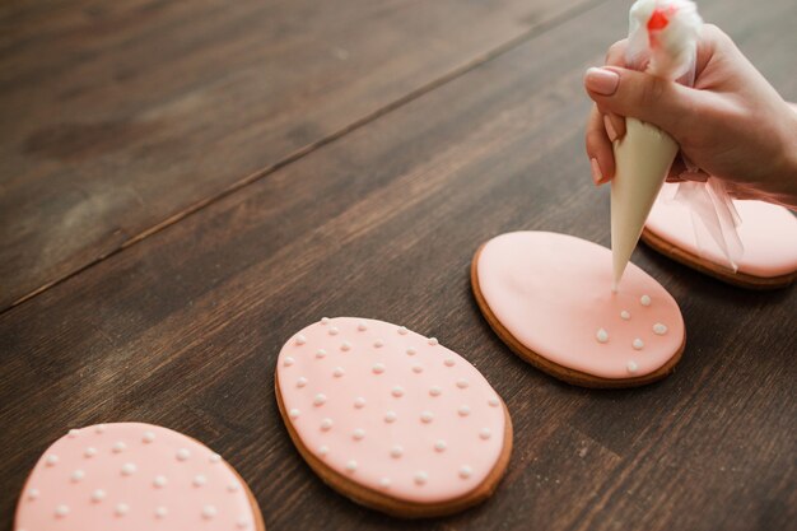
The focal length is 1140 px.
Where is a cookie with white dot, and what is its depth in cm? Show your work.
Position in the image: (392, 417)
Edges: (280, 353), (499, 478)
Span in the image = √((499 − 280)² + (478 − 353)²) = 252 px
Actual span ≈ 9.0 cm
Depth = focal length × actual span ÷ span in the image = 1140 × 9.0 ÷ 252 = 40.7 cm
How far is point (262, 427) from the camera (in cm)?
41.7
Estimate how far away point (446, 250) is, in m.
0.49
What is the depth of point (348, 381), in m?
0.42
